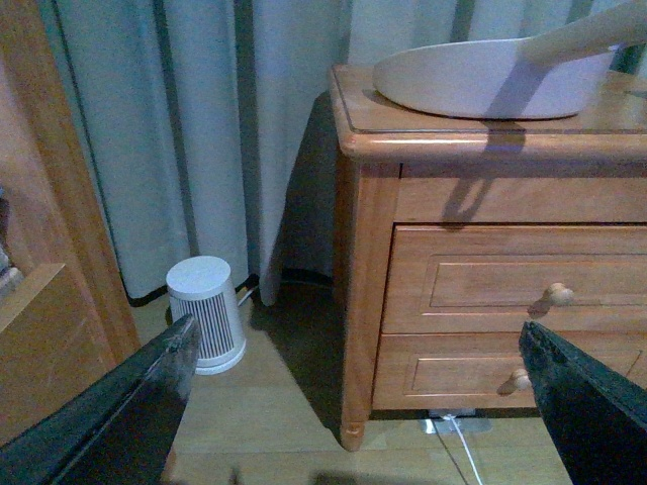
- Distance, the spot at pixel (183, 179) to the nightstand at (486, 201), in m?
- Straight line: 0.589 m.
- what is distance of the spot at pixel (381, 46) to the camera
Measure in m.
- The spot at pixel (381, 46) sits about 0.637 m away.
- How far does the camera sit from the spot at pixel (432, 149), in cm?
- 34.0 cm or so.
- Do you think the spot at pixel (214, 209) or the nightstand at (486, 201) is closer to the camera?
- The nightstand at (486, 201), by the look of it.
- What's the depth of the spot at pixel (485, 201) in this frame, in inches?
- 15.1 in, roughly.
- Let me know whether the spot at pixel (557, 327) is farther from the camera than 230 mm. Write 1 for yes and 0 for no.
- 1
